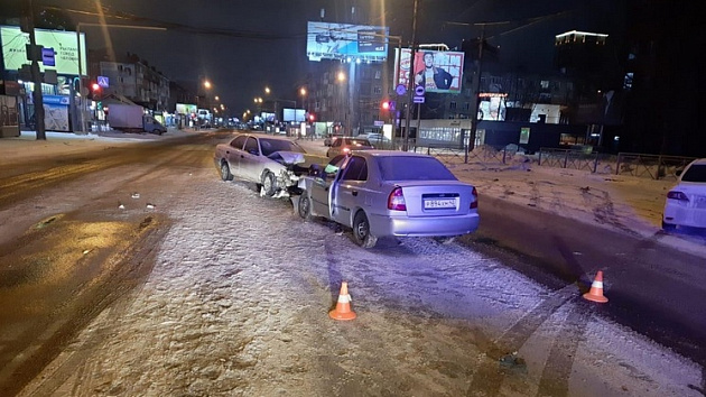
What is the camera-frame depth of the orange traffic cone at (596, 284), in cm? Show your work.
Edges: (599, 270), (599, 303)
Real span across the line of sight ≈ 40.0 cm
Span in pixels = 303 − 270 = 33 px
Focal length ≈ 420 px
Distance = focal length × real span / span in pixels = 420 × 40.0 / 33 = 509.1 cm
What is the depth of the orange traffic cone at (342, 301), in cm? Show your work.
Edges: (343, 281), (343, 320)
Real span across the line of sight ≈ 39.9 cm
Span in pixels = 320 − 281 = 39 px
Distance = focal length × real span / span in pixels = 420 × 39.9 / 39 = 429.7 cm
